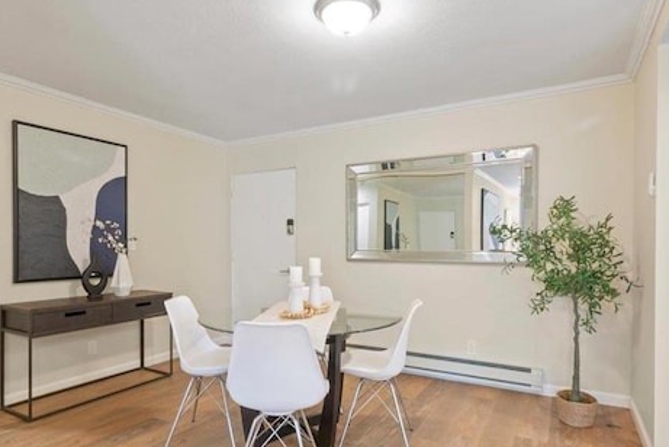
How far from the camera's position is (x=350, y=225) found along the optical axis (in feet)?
13.8

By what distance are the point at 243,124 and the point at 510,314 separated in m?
2.99

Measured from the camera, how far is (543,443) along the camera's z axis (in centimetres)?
249

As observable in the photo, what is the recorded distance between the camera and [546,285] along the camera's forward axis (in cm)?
287

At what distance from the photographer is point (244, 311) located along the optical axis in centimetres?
311

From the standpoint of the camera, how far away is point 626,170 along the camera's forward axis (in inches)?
122

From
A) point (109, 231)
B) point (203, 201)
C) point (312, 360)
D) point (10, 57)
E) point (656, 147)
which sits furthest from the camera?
point (203, 201)

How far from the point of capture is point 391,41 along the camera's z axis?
8.50 ft

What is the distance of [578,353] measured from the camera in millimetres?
2840

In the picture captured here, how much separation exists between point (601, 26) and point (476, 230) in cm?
165

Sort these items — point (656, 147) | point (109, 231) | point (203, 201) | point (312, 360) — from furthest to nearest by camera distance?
point (203, 201) > point (109, 231) > point (656, 147) > point (312, 360)

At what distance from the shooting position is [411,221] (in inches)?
153

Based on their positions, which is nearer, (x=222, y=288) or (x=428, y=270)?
(x=428, y=270)

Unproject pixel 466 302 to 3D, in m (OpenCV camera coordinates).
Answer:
(1.12, 0.67, 3.61)

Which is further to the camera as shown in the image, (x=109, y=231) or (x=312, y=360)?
(x=109, y=231)

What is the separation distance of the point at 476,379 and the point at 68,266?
3417 millimetres

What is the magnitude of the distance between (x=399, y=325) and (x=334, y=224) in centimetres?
119

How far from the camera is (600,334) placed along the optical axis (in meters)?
3.10

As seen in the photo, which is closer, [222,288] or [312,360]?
[312,360]

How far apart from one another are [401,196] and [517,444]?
2201 mm

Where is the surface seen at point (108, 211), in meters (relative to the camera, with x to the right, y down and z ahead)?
(-1.94, -0.10, 3.69)

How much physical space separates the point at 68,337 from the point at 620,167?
440 centimetres

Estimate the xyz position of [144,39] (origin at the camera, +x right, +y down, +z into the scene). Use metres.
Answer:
(-1.10, -1.06, 2.55)
